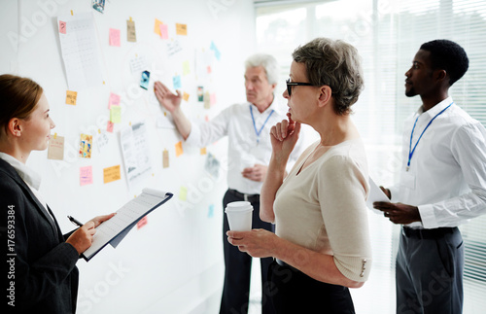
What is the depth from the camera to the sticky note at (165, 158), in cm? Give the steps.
Opposite edges: (165, 149), (166, 168)
Actual size parallel to the image plane ≈ 12.6 cm
Size in the image = √((166 − 165)² + (168 − 149)²) = 19 px
Focal length ≈ 370 px
Distance from the camera = focal length × actual size / size in the image = 370 × 12.6 / 19 = 245.4 cm
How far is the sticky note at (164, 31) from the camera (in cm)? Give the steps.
Opposite edges: (163, 24), (164, 39)
Actual size parallel to the image plane ≈ 9.9 cm
Size in the image = √((164 − 163)² + (39 − 24)²) = 15 px
Distance from the camera = focal length × actual size / size in the image = 370 × 9.9 / 15 = 244.2 cm
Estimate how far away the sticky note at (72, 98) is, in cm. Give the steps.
Opposite edges: (71, 90), (71, 105)
Actual size parallel to the image plane ≈ 7.1 cm
Size in the image = 105 − 90 = 15 px
Distance from the camera = focal length × actual size / size in the image = 370 × 7.1 / 15 = 175.1 cm
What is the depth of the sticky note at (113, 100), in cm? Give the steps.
Opposite edges: (110, 93), (110, 108)
Actual size parallel to the image plane ≈ 7.9 cm
Size in the image = 108 − 93 = 15 px
Distance from the camera = focal length × actual size / size in the image = 370 × 7.9 / 15 = 194.9 cm
